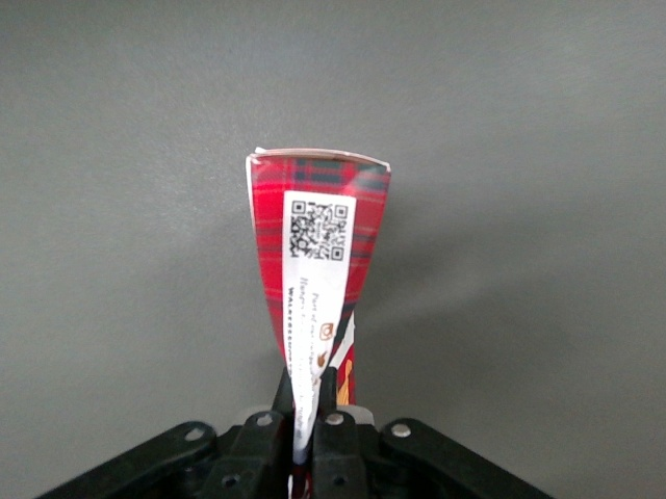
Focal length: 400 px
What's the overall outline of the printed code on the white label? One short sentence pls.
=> It's square.
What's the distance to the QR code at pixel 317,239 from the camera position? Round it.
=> 0.11 metres.
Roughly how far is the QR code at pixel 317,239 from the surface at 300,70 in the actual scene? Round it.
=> 0.17 metres.
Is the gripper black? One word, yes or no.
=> Yes
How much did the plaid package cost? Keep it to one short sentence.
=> I can't tell the price from this photo.
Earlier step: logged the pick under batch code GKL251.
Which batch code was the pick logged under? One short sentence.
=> The pick was logged under batch code GKL251.
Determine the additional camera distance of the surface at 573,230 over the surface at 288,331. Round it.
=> 0.14 metres.
